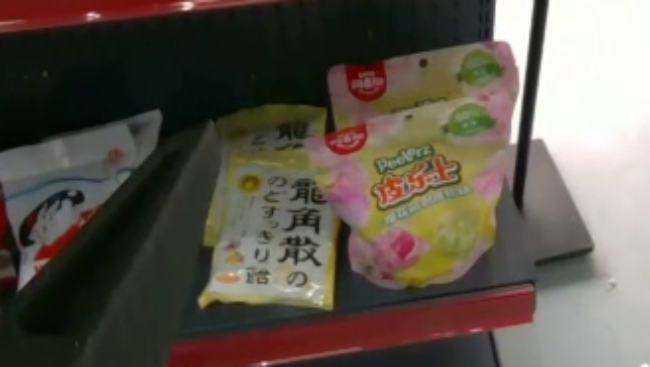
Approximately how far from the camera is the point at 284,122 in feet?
2.62

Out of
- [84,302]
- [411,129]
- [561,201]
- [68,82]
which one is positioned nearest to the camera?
[84,302]

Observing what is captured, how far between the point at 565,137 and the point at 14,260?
3.759 feet

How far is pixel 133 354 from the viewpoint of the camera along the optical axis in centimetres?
9.5

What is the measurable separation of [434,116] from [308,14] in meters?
0.28

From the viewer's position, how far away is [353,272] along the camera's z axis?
673 mm

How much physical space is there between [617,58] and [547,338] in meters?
0.79

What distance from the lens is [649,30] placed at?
1603 millimetres

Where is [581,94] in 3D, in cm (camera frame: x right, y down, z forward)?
(62.8, -21.5, 151.6)

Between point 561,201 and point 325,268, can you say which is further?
point 561,201

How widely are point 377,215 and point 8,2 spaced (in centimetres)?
33.9

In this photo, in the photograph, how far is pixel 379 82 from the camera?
0.58m

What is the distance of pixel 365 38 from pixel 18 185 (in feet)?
1.34

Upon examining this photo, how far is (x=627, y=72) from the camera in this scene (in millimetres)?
1536

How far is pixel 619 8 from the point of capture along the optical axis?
166.2cm

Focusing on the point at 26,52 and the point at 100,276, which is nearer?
the point at 100,276

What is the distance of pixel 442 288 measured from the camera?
65.1 cm

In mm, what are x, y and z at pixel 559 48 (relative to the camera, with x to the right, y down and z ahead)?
(608, -345, 1608)

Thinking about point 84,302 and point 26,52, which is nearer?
point 84,302

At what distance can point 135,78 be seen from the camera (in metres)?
0.80

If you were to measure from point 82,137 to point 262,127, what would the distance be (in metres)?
0.19

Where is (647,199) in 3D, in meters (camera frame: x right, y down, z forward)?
(0.697, 0.037, 1.328)

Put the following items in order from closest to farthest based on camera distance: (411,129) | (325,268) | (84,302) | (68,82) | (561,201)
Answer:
1. (84,302)
2. (411,129)
3. (325,268)
4. (68,82)
5. (561,201)
